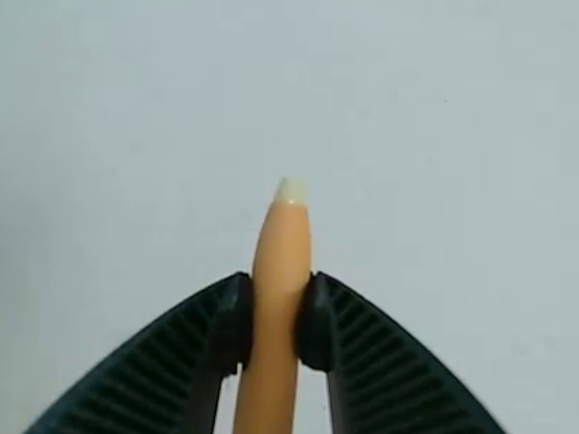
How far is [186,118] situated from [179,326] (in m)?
0.188

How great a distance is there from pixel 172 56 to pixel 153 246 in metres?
0.087

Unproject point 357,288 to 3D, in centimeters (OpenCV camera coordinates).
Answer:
(3.2, 3.3, 29.4)

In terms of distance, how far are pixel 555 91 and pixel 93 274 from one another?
0.778ft

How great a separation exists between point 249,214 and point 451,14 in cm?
14.0

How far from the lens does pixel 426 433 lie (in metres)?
0.089

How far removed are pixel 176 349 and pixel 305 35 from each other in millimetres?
220

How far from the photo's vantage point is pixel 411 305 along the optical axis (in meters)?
0.296

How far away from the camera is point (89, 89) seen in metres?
0.283

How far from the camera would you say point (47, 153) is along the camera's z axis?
27.9 cm

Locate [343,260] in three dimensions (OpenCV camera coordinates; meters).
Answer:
(0.025, 0.020, 0.294)

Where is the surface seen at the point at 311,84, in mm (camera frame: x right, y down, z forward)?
(10, -62, 297)

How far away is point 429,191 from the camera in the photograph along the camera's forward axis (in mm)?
301

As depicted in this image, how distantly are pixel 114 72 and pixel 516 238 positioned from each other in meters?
0.204

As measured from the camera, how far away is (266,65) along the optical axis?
29.4cm

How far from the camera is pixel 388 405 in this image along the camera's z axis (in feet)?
0.312

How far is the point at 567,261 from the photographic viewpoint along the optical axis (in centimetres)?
30.7

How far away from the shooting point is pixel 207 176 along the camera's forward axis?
0.288m
